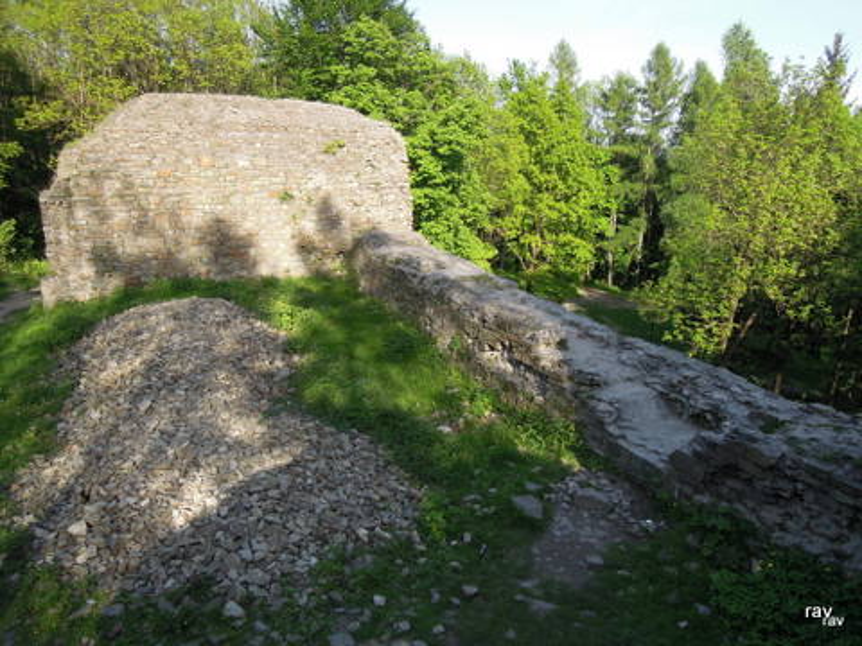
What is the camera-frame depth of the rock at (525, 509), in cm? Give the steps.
Edges: (511, 500), (543, 511)
Real span across the line of sight ≈ 28.1 cm
Span in pixels = sqrt((543 - 511)^2 + (511 - 500)^2) = 34 px
Focal length ≈ 600 px
Distance = focal length * real span / span in pixels = 600 * 28.1 / 34 = 495.9 cm
